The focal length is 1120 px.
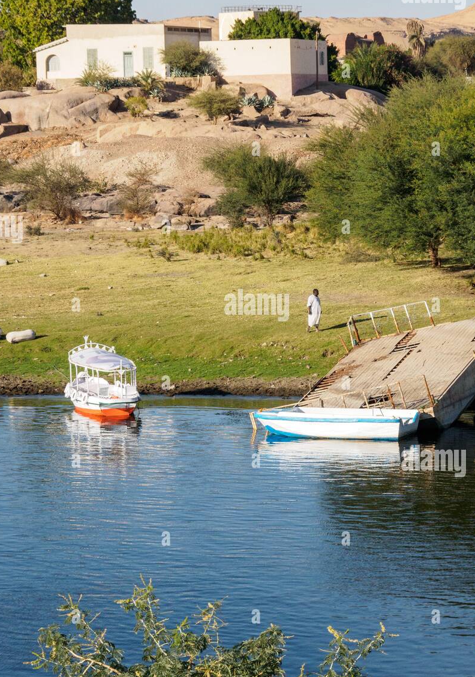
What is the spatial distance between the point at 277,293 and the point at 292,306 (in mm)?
3347

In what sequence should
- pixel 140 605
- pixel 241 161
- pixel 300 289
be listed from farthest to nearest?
pixel 241 161
pixel 300 289
pixel 140 605

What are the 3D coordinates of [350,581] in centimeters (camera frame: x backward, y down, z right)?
(-2188, 478, 222)

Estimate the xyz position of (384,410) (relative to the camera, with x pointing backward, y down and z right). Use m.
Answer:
(-34.94, 2.26, 4.62)

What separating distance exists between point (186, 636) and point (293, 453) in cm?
2048

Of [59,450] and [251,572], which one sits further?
[59,450]

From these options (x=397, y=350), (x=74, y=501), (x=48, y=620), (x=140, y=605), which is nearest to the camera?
(x=140, y=605)

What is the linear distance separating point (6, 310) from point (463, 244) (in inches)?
849

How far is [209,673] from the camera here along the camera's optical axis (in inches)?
508

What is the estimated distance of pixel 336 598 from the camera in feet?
68.8

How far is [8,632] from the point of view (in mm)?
19518

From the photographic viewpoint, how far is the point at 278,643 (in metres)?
14.1

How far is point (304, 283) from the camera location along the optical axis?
55.2 metres

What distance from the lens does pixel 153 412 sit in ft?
130

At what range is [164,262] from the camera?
6344 cm

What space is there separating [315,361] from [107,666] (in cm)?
2989

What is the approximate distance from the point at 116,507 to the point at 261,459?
20.4 feet

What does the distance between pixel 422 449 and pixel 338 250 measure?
3275 cm

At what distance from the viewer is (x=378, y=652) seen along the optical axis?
18.3m

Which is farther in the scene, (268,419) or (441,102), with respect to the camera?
(441,102)

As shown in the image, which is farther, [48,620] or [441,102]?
[441,102]

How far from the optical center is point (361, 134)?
65390 millimetres

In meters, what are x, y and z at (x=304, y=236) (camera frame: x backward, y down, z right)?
(-69.97, -6.41, 4.24)
